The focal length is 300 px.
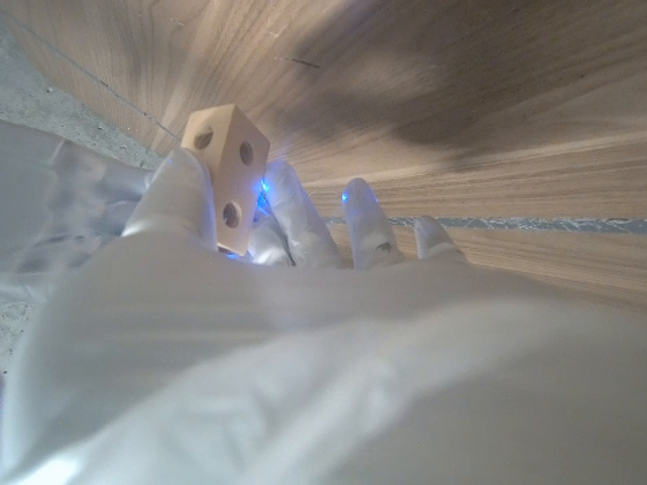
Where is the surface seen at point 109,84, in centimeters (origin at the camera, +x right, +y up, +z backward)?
(-30.6, 20.7, -43.4)

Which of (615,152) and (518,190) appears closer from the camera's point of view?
(615,152)

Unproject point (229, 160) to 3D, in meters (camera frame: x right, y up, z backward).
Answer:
(-0.040, 0.032, -0.129)

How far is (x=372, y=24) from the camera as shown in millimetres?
157

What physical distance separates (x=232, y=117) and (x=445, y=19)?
0.104 meters

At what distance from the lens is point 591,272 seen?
25.6 cm

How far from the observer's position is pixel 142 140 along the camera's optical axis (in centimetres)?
63.8

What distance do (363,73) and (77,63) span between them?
456 millimetres

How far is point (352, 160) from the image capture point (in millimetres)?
287

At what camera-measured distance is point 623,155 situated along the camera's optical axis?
15.1 cm

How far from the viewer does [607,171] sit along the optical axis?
0.163 metres

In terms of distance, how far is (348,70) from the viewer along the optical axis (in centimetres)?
19.2

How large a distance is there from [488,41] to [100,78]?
506 millimetres

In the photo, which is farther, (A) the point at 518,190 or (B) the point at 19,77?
(B) the point at 19,77

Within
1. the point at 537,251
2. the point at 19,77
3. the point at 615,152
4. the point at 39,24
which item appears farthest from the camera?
the point at 19,77

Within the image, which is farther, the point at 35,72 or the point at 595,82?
the point at 35,72

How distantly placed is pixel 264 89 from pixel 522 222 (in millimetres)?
234

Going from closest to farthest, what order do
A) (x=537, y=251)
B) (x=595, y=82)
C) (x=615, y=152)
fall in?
1. (x=595, y=82)
2. (x=615, y=152)
3. (x=537, y=251)

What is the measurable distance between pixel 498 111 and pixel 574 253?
15.4cm

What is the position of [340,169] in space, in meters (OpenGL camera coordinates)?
(0.017, 0.070, -0.313)

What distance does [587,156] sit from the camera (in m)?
0.161

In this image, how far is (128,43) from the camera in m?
0.304

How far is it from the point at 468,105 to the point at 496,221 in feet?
0.402
